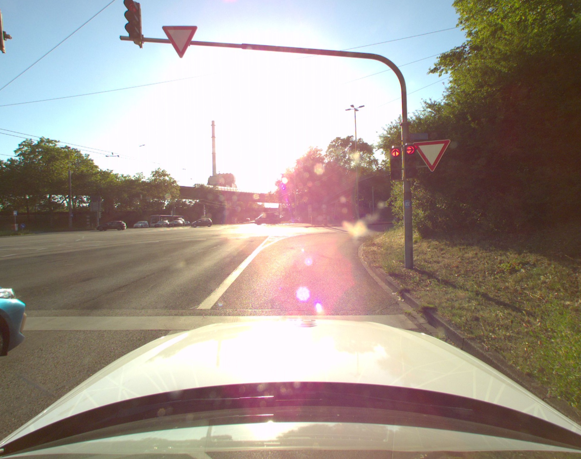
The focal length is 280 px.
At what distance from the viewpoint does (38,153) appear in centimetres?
5244

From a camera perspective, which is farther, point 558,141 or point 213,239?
point 213,239

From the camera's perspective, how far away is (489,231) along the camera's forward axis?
311 inches

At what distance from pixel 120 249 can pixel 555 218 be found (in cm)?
1638

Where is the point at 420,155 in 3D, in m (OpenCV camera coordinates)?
(3.21, -1.82, 6.77)

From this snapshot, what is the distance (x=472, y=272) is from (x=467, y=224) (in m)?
4.34

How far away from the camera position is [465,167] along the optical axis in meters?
8.09

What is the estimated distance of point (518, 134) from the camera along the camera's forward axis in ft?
22.2

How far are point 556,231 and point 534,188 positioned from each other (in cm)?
104

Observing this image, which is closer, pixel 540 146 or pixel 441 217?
pixel 540 146

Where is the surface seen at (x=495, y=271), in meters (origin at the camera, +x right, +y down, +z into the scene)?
(4.15, 0.83, 5.70)

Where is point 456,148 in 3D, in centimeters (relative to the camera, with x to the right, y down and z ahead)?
(488, -235, 807)

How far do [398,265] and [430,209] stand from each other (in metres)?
3.98

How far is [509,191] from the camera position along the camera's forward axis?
303 inches

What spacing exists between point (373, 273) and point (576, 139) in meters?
5.73

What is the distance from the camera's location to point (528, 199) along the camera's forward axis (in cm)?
649

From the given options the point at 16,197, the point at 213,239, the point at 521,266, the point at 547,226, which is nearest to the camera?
the point at 521,266

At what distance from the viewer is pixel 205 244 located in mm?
15310

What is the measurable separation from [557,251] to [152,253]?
13.0 metres

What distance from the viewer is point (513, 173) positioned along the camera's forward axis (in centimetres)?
733

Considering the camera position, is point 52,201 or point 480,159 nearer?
point 480,159

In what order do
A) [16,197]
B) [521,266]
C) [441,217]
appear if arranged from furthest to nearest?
[16,197], [441,217], [521,266]

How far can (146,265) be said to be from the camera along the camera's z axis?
890 cm
